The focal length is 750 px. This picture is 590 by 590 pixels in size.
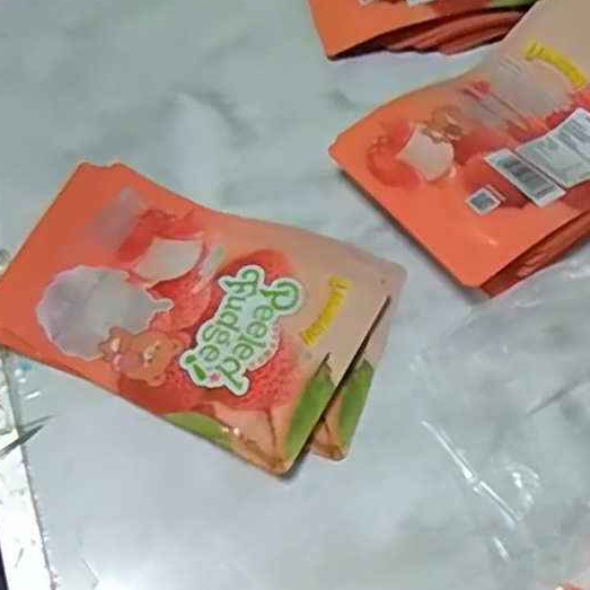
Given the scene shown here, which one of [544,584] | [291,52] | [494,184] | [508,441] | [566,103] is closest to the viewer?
[544,584]

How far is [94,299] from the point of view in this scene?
510 millimetres

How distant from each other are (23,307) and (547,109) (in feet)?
1.329

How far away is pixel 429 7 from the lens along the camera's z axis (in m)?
0.647

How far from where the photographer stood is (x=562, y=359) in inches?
19.64

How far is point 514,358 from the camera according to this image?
1.637ft

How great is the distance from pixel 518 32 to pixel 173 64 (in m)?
0.272

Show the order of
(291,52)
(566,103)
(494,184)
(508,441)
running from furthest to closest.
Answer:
(291,52) → (566,103) → (494,184) → (508,441)

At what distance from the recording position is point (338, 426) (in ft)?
1.549

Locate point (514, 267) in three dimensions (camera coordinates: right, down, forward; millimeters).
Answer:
(142, -16, 503)

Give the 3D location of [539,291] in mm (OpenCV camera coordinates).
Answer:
(150, 0, 474)

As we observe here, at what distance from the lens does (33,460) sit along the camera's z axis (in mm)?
455

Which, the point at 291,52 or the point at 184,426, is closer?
the point at 184,426

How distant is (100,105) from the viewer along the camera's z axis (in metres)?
0.635

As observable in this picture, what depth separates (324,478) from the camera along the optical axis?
456 millimetres

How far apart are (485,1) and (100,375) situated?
1.439 ft

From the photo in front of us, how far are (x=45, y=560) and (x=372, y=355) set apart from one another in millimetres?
243

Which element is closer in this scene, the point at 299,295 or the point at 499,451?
the point at 499,451

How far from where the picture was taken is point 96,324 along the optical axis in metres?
0.502

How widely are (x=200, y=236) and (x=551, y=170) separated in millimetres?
249

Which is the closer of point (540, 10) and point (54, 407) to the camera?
point (54, 407)

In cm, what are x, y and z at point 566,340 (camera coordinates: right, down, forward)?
(17.8, 3.1, 50.6)

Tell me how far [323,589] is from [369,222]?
26.8 cm
